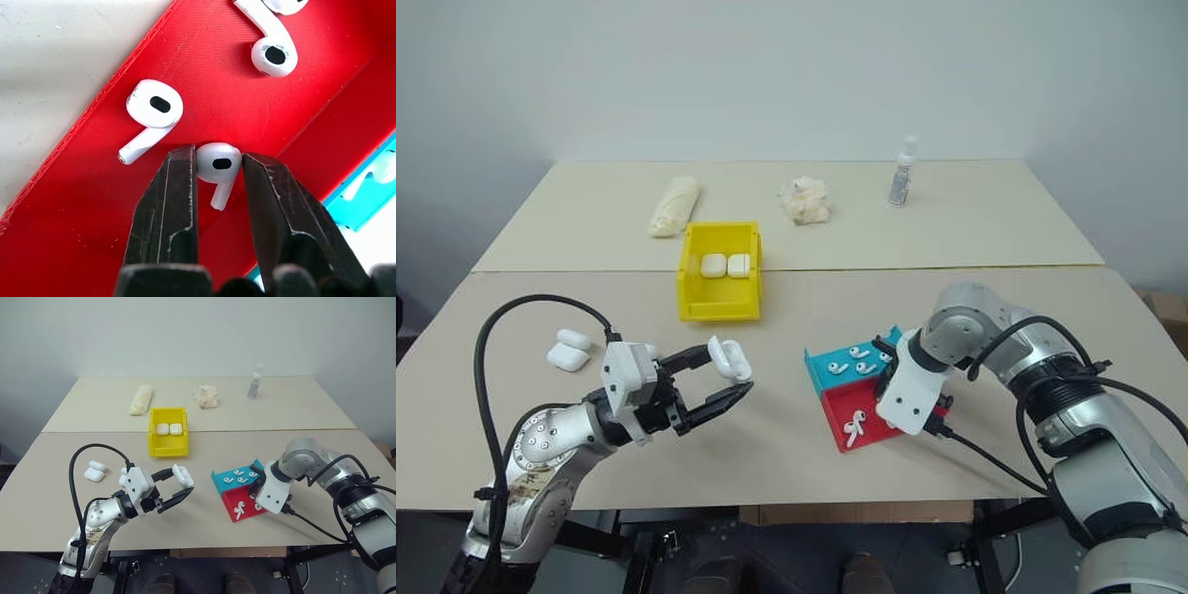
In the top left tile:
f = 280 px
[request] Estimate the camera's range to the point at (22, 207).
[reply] Looks like 0.098 m.
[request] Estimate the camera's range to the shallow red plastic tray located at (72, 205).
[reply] Looks like 0.102 m.
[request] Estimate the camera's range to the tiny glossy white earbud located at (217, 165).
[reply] Looks like 0.098 m.
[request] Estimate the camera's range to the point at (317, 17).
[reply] Looks like 0.094 m.
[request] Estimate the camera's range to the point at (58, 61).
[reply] Looks like 0.087 m.
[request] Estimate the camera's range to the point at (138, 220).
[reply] Looks like 0.064 m.
